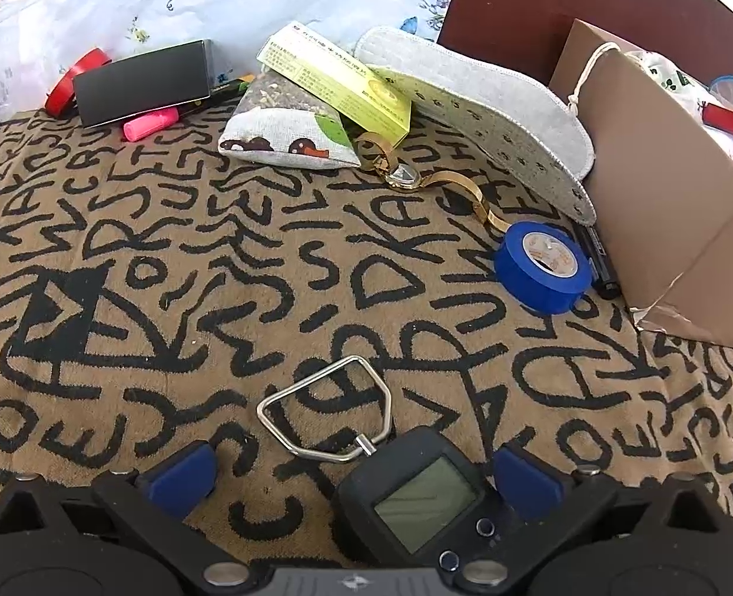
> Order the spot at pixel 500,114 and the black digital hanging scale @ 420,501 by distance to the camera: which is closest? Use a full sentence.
Of the spot at pixel 500,114 and the black digital hanging scale @ 420,501, the shallower in depth is the black digital hanging scale @ 420,501.
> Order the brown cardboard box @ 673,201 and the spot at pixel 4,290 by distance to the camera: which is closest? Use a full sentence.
Of the brown cardboard box @ 673,201 and the spot at pixel 4,290, the shallower in depth is the spot at pixel 4,290.
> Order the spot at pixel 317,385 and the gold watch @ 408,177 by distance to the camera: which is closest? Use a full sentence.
Of the spot at pixel 317,385 and the gold watch @ 408,177, the shallower in depth is the spot at pixel 317,385.
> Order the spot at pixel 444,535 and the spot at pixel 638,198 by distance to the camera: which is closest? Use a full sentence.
Of the spot at pixel 444,535 and the spot at pixel 638,198, the shallower in depth is the spot at pixel 444,535.
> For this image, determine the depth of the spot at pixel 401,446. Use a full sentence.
The distance from the camera to the spot at pixel 401,446 comes out to 5.6 inches.
